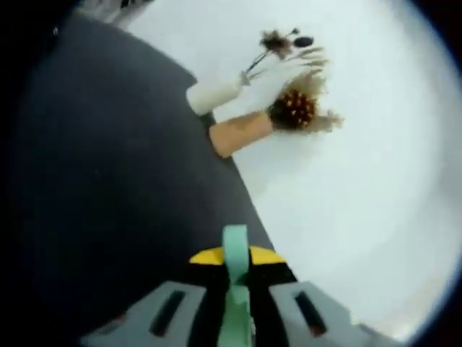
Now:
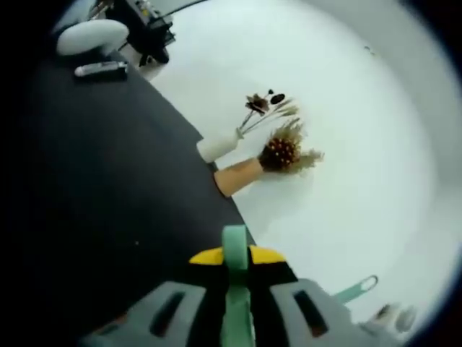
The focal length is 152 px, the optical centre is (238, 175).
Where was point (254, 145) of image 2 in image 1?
[263, 93]
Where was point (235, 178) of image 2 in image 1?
[237, 136]
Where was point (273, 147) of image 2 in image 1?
[289, 103]
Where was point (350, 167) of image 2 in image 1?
[366, 138]
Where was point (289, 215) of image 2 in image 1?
[293, 178]
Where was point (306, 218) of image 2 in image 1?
[311, 183]
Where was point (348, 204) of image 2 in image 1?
[356, 176]
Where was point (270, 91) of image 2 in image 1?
[295, 30]
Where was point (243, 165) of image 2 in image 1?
[248, 120]
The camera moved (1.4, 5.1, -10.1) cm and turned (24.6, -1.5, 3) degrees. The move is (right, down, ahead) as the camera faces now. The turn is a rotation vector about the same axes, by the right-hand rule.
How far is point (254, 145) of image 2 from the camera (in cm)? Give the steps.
Match in image 1: (263, 93)
Lens distortion: too large to triangulate
Depth ≈ 59.4 cm
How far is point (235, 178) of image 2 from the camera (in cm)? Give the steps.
Match in image 1: (237, 136)
Lens distortion: small
Corrected for the turn = (237, 136) rotated by (-24.6, 1.5, -3) degrees = (241, 202)
Disparity in y = 202 − 178 = 24 px
Pixels from centre = 202 − 175 = 27 px
Depth = (focal length × move down − pixels from centre × move ahead) ÷ disparity = (152 × 5.1 − 27 × (-10.1)) ÷ 24 = (775.2 − (-272.7)) ÷ 24 = 1047.9 ÷ 24 = 43.7 cm
